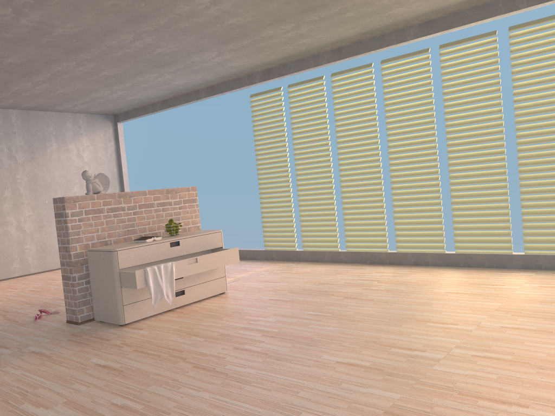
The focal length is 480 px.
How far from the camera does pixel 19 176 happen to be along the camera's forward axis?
23.4 feet

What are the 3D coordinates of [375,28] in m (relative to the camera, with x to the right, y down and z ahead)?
(0.99, -1.81, 4.85)

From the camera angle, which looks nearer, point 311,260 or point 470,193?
point 470,193

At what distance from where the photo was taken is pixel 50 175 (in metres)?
7.47

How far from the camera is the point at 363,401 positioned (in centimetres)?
212

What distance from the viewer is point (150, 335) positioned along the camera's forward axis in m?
3.44

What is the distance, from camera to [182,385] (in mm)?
2491

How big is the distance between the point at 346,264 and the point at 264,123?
83.4 inches

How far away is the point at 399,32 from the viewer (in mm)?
4978

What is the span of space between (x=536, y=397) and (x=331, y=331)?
136 cm

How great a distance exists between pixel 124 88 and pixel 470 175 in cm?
447

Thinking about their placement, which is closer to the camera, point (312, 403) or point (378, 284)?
point (312, 403)

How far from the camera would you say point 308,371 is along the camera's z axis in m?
2.51

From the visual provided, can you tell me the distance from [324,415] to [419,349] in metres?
0.89

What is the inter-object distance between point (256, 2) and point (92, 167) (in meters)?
5.17

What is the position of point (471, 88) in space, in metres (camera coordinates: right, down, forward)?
(1.86, -1.15, 4.61)

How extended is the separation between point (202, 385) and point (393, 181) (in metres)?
3.42

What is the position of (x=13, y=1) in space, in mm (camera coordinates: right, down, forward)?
(-1890, -1475, 3438)

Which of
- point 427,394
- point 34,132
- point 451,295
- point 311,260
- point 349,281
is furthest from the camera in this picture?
point 34,132

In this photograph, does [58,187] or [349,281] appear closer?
[349,281]

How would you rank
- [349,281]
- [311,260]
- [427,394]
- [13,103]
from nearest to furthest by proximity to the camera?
[427,394] < [349,281] < [311,260] < [13,103]

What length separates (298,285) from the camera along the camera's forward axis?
4682mm

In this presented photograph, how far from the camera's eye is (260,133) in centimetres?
634
